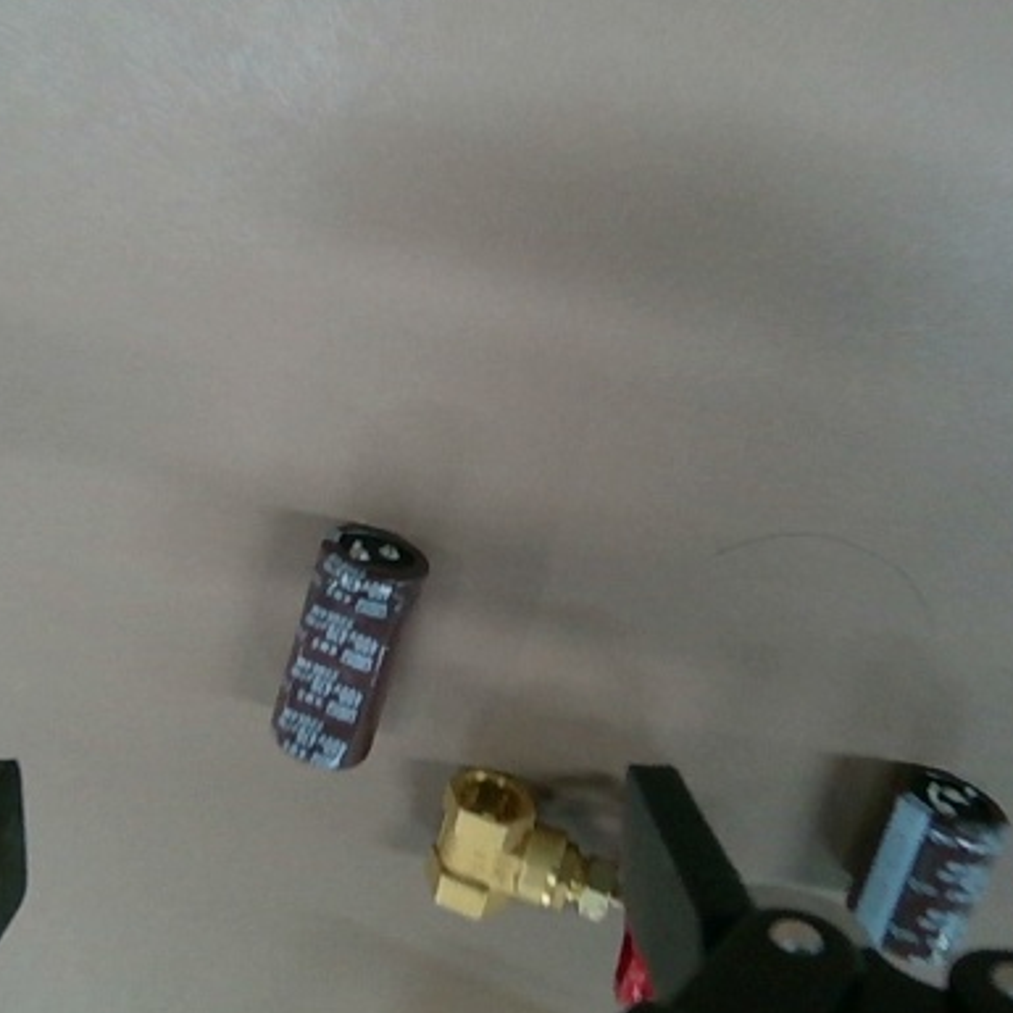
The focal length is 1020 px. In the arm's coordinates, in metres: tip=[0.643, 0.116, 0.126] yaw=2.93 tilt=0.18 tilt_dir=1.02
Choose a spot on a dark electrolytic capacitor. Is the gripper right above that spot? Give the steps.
Dark electrolytic capacitor: at (369, 574)
Going straight down, the gripper lands at: (369, 580)
Error right in the picture ≈ 0.000 m
Error up in the picture ≈ 0.002 m
Picture right, in the arm's axes = (cos(yaw), sin(yaw)) = (cos(2.93), sin(2.93)) = (-0.978, 0.210)
Picture up, in the arm's axes = (-sin(yaw), cos(yaw)) = (-0.210, -0.978)
Move = error right · picture right + error up · picture up = 0.000 · (-0.978, 0.210) + 0.002 · (-0.210, -0.978) = (0.000, -0.002) m
New position = tip + move = (0.643, 0.116) + (0.000, -0.002) = (0.643, 0.114) m
Distance to move = √(0.000² + (-0.002)²) = 0.002 m
Lined up (within 0.02 m)? 0.002 < 0.02, so yes
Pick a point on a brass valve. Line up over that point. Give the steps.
Brass valve: at (498, 856)
Going straight down, the gripper lands at: (369, 580)
Error right in the picture ≈ 0.034 m
Error up in the picture ≈ -0.088 m
Picture right, in the arm's axes = (cos(yaw), sin(yaw)) = (cos(2.93), sin(2.93)) = (-0.978, 0.210)
Picture up, in the arm's axes = (-sin(yaw), cos(yaw)) = (-0.210, -0.978)
Move = error right · picture right + error up · picture up = 0.034 · (-0.978, 0.210) + (-0.088) · (-0.210, -0.978) = (-0.015, 0.093) m
New position = tip + move = (0.643, 0.116) + (-0.015, 0.093) = (0.628, 0.209) m
Distance to move = √((-0.015)² + 0.093²) = 0.094 m
Lined up before moving (within 0.02 m)? 0.094 ≥ 0.02, so no
